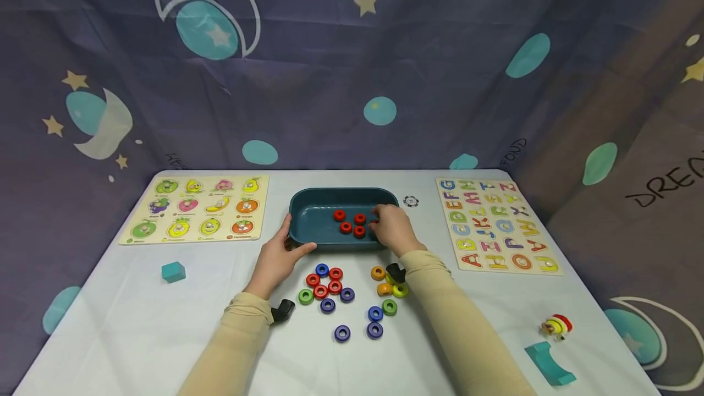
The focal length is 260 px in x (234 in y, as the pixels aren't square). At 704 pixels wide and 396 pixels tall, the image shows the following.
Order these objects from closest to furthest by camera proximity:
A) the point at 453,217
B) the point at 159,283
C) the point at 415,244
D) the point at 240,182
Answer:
the point at 415,244 < the point at 159,283 < the point at 453,217 < the point at 240,182

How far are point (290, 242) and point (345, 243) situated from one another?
121 mm

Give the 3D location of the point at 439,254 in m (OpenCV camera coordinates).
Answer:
(0.210, 0.137, 0.566)

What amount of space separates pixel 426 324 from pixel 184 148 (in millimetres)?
713

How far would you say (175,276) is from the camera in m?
0.503

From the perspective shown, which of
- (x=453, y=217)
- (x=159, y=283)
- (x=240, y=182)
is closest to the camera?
(x=159, y=283)

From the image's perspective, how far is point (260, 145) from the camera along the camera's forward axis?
2.138 feet

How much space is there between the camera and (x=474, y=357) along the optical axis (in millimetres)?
348

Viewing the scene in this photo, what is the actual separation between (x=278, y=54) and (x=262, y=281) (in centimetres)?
44.9

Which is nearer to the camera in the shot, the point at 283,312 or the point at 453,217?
the point at 283,312

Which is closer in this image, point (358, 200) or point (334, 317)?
point (334, 317)

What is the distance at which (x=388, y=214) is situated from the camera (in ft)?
1.612

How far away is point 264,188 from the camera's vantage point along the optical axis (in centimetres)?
67.9

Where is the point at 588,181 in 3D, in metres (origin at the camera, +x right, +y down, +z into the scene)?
(0.507, -0.037, 0.534)

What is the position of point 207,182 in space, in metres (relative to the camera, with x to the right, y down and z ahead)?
(-0.365, -0.045, 0.689)

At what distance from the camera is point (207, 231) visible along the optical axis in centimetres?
58.9

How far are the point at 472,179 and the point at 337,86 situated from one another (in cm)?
46.6

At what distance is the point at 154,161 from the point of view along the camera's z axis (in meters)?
0.680

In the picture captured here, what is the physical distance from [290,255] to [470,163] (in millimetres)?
587

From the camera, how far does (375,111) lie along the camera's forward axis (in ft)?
1.944

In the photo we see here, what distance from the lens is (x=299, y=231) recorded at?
1.931ft

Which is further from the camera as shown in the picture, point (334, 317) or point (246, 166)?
point (246, 166)

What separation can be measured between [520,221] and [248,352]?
2.153ft
